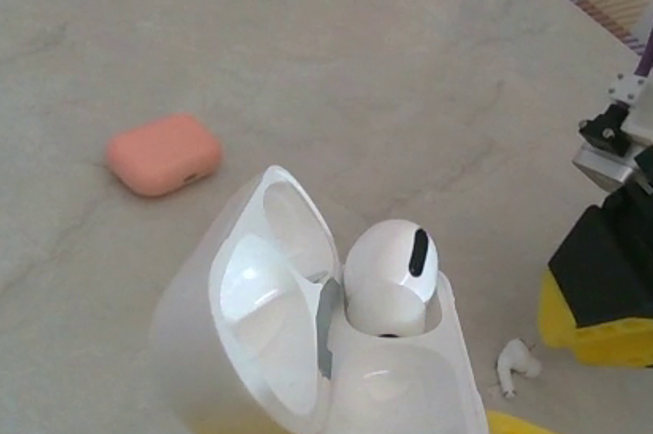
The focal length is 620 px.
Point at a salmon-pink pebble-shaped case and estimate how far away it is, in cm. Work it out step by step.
Position in the image: (165, 152)
Opposite edges: (113, 175), (214, 137)
Apparent span = sqrt((214 - 113)^2 + (175 - 137)^2) = 108 px
Real span: about 5.9 cm
Depth = focal length * real span / apparent span = 620 * 5.9 / 108 = 33.9 cm
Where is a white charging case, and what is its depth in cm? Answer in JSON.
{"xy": [395, 420], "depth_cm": 7.2}
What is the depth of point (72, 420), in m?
0.252
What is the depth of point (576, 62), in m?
0.639
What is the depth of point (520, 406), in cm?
32.6
